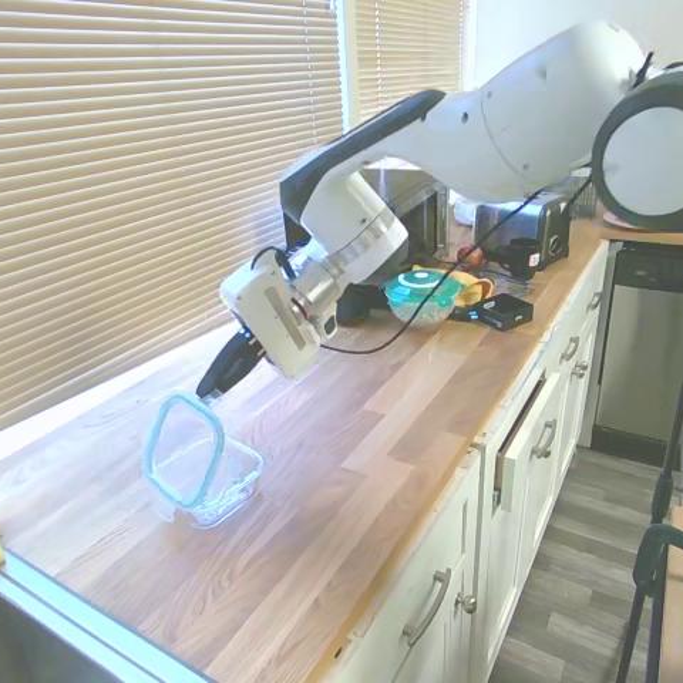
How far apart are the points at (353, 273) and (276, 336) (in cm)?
13.7
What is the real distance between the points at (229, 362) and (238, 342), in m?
0.029
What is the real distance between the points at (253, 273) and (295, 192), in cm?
11.0
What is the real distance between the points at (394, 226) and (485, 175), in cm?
19.5
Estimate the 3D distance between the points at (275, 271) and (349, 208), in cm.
12.1
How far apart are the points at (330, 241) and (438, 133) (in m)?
0.209
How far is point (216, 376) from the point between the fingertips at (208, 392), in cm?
2.5
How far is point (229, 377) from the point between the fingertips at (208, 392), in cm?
3.2
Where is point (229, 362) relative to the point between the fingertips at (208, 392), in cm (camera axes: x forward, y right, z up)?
-0.4, 2.9, 3.9
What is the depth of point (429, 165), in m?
0.555
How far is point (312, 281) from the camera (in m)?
0.747
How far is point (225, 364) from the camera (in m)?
0.727
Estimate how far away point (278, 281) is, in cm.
71.4
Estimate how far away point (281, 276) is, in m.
0.715
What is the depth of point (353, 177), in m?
0.680
